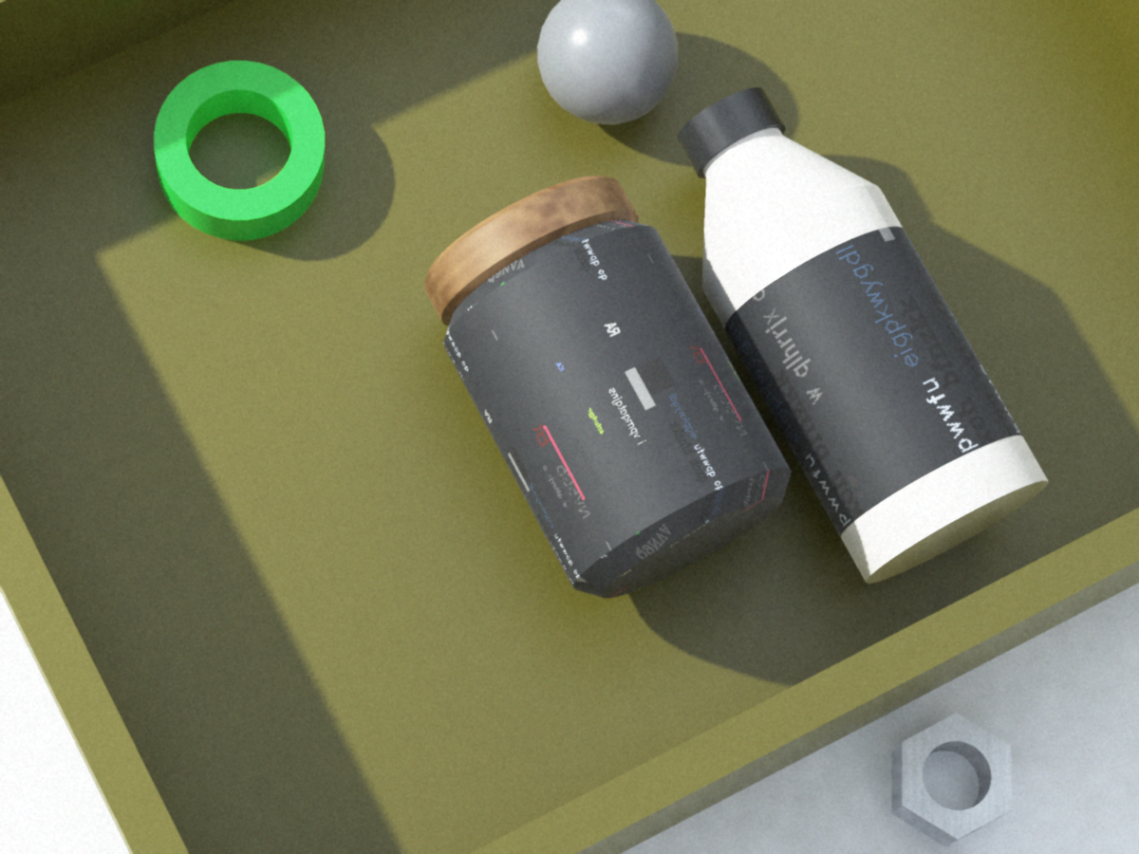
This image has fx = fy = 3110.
The distance of the nut located at (x=981, y=758) from the jar located at (x=604, y=386) is about 16.0 cm.
The bottle located at (x=851, y=344) lies at a distance from the point at (x=246, y=234) of about 18.8 cm.
As the crow flies, the point at (x=748, y=488) to the point at (x=294, y=800) is 16.1 cm.
Looking through the camera, the bottle located at (x=851, y=344) is about 88.6 cm away.
The distance between the lens and the jar located at (x=604, y=386) is 86.5 cm.
The straight-line distance between the point at (x=84, y=208) and the point at (x=255, y=399) is 7.9 cm.
